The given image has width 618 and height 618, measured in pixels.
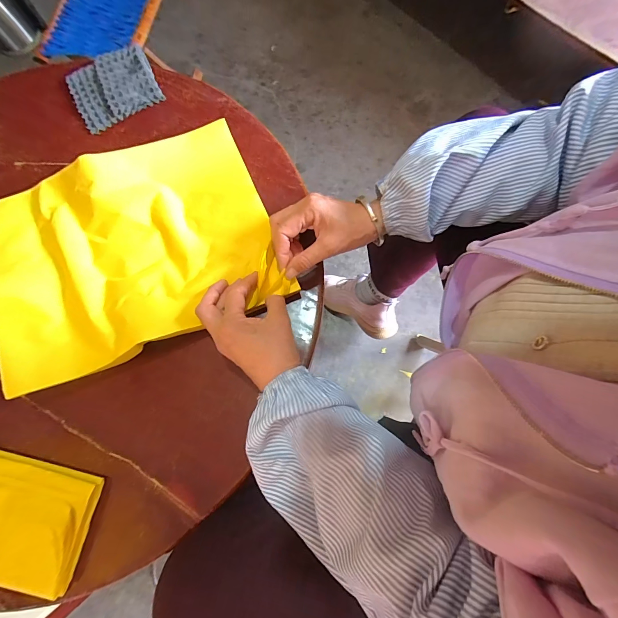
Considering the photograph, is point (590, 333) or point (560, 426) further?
point (590, 333)

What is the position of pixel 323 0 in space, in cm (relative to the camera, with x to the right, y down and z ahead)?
(5.8, -127.1, 128.6)

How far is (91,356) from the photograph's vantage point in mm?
357

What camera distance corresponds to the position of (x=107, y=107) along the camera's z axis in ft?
1.588

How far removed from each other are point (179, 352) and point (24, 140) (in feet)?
1.421

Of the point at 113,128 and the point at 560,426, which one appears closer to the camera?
the point at 560,426

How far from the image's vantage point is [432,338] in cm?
88.7

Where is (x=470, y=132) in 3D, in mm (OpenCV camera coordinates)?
(164, -179, 316)

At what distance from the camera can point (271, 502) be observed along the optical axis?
0.298m

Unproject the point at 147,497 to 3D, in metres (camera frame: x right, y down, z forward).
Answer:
(-0.181, 0.212, 0.351)

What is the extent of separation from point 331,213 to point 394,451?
0.819ft

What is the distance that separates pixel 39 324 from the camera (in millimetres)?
361

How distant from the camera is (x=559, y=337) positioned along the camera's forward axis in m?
0.204

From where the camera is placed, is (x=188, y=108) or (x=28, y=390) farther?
(x=188, y=108)

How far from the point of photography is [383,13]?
4.145ft

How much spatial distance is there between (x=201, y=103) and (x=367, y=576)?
625mm

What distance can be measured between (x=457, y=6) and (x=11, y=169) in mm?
1534

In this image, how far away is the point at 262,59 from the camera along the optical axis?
3.898 feet

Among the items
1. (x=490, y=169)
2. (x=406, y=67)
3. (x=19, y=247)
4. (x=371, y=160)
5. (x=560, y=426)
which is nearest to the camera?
(x=560, y=426)

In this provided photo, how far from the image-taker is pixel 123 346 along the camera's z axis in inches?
13.83

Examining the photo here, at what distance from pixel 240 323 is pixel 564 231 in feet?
0.915

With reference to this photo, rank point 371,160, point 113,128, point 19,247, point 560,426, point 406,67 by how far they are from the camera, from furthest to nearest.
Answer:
point 406,67 → point 371,160 → point 113,128 → point 19,247 → point 560,426

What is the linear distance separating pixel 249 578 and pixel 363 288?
599 millimetres
